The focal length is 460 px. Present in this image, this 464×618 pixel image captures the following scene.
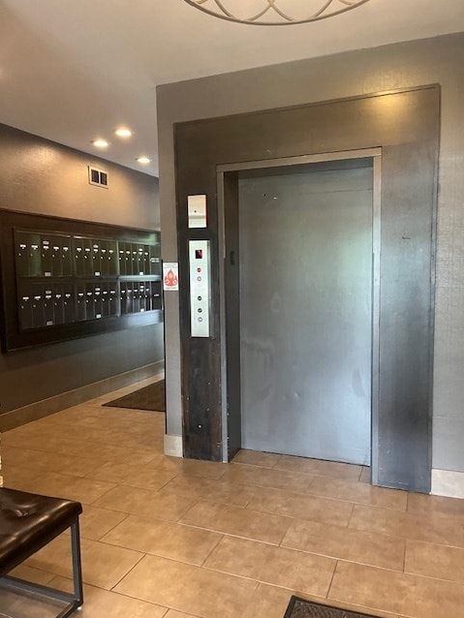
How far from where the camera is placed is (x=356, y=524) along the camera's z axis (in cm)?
252

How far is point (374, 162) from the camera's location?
284cm

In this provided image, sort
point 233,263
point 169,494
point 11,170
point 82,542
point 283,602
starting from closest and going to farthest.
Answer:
1. point 283,602
2. point 82,542
3. point 169,494
4. point 233,263
5. point 11,170

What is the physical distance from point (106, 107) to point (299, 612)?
366 centimetres

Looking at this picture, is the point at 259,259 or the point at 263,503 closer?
the point at 263,503

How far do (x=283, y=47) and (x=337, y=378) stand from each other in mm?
2199

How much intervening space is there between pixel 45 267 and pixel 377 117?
3.22 metres

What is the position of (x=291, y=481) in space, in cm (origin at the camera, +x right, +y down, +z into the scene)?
(39, 114, 304)

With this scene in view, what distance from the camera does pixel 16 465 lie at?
11.0 ft

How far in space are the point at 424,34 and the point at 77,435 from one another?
12.7ft

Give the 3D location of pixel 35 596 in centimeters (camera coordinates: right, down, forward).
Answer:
(-85, 125, 200)

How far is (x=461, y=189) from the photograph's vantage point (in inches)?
106

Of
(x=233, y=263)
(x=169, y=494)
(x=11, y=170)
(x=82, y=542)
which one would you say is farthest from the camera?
(x=11, y=170)

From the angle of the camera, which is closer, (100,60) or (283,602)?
(283,602)

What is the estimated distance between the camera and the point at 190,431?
135 inches

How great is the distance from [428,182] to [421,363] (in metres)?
1.09

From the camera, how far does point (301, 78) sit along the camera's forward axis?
9.72ft

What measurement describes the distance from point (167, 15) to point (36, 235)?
2566 mm

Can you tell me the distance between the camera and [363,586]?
2.03 metres

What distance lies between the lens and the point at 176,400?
3.45 metres

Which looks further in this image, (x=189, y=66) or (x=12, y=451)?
(x=12, y=451)

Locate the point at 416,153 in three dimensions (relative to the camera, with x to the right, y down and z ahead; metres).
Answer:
(1.10, -0.93, 2.75)

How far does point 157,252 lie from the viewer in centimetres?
636
